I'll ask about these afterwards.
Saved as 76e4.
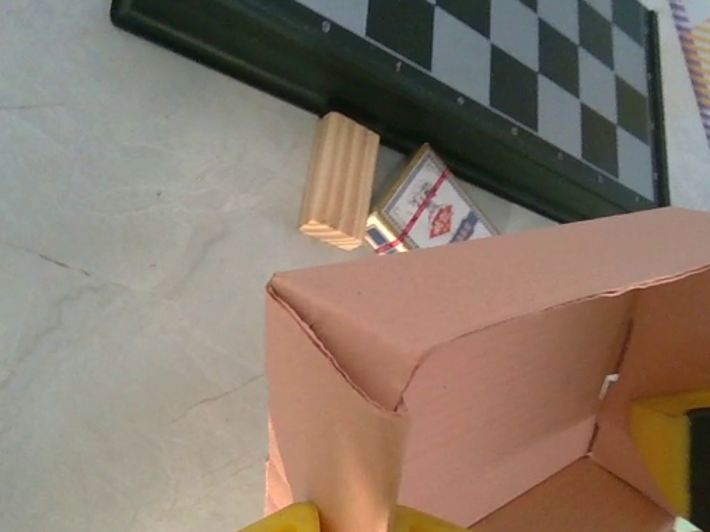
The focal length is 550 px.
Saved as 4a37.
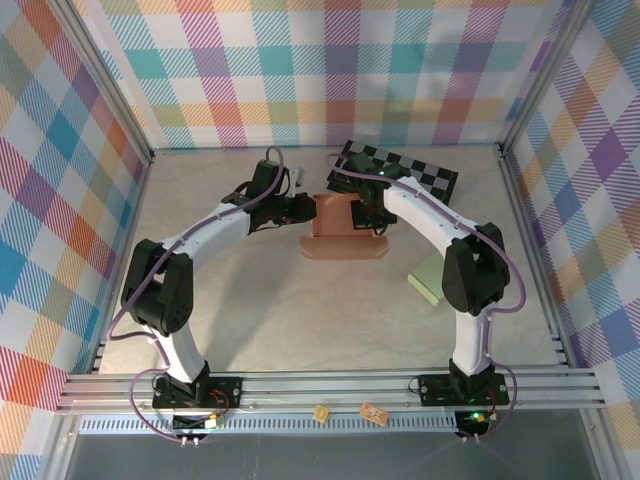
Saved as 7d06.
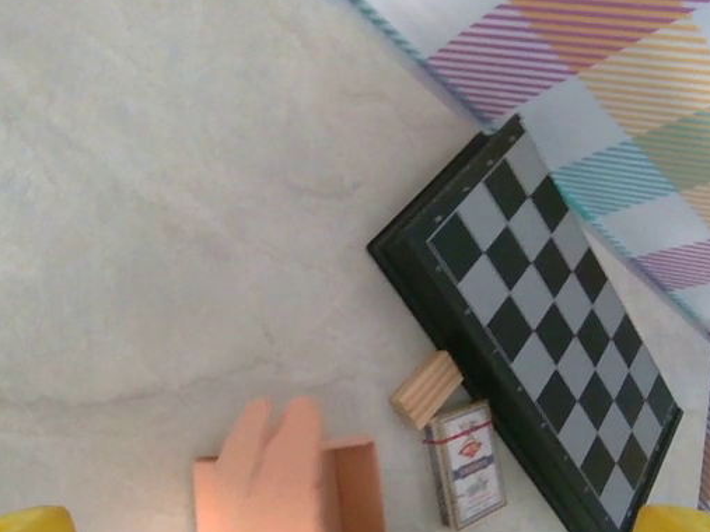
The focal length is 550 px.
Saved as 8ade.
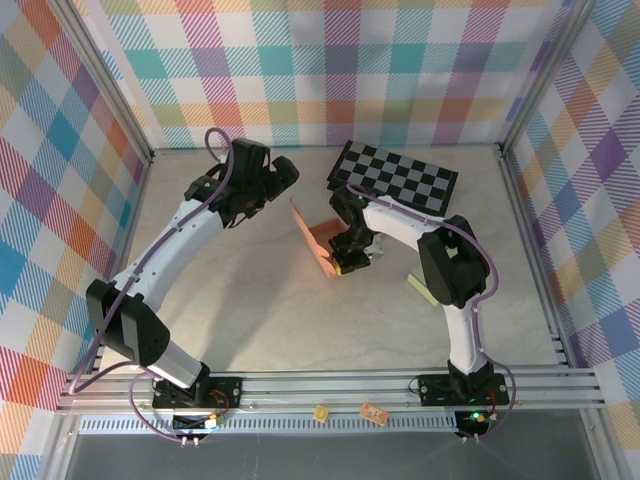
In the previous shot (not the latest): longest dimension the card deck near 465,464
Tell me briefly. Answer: Looks like 8.9 centimeters.
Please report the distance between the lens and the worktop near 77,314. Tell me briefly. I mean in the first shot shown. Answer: Looks like 20.0 centimeters.
